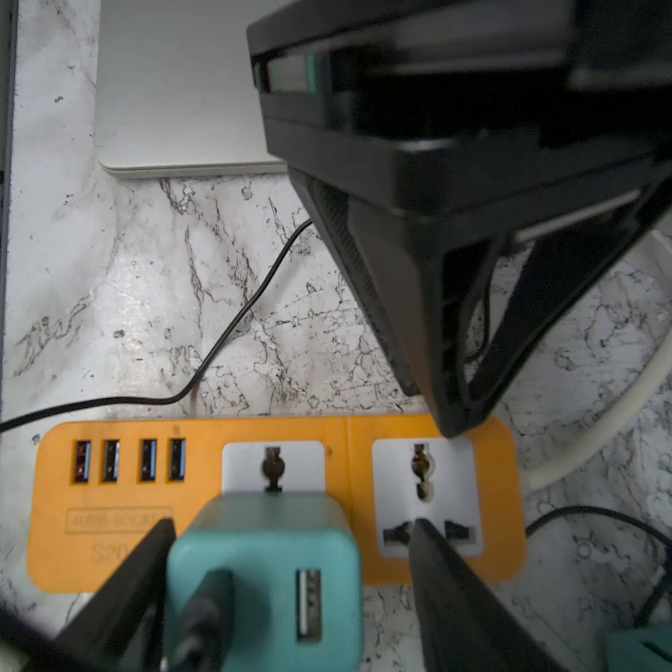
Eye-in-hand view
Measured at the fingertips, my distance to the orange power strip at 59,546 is 7.9 centimetres.
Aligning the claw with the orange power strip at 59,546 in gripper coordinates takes 7.4 centimetres left and 2.1 centimetres down.
